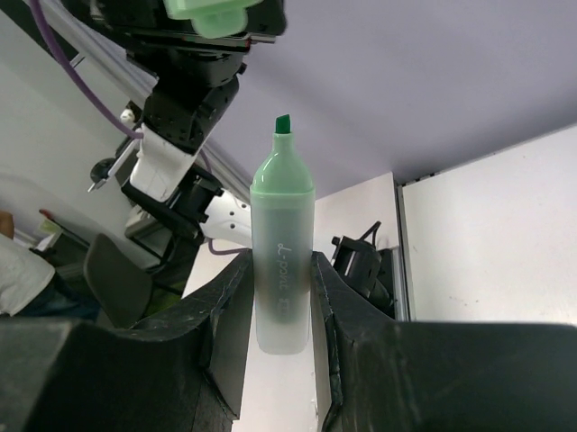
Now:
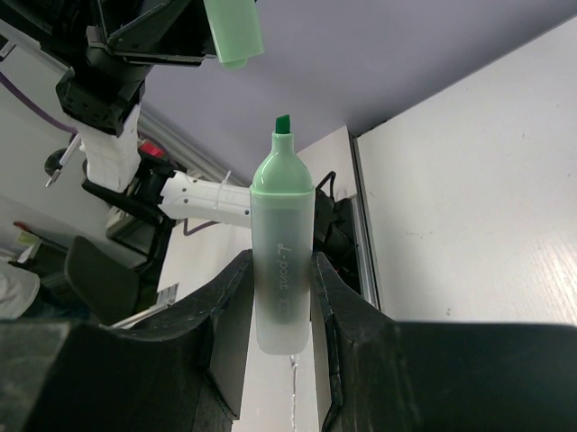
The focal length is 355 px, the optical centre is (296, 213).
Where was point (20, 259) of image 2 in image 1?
[39, 246]
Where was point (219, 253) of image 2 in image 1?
hidden
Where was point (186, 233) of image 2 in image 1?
[213, 251]
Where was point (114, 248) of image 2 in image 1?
[131, 248]
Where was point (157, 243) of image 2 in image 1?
[172, 247]
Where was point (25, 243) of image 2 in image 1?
[47, 231]
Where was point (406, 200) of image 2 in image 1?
[451, 262]
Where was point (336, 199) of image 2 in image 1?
[377, 248]
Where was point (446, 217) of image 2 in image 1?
[494, 288]
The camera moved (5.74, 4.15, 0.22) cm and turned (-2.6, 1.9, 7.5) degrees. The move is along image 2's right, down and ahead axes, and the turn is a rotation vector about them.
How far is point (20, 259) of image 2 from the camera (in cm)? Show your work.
In image 1: (39, 246)
Lens distortion: small
Without the rotation = (39, 246) rotated by (2.6, -1.9, -7.5) degrees = (28, 265)
Shift in x = 28 - 20 = 8 px, too small to triangulate
Depth by eye ≈ 234.3 cm
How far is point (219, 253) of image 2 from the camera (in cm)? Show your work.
In image 1: hidden, so can't triangulate
Depth by eye ≈ 81.8 cm
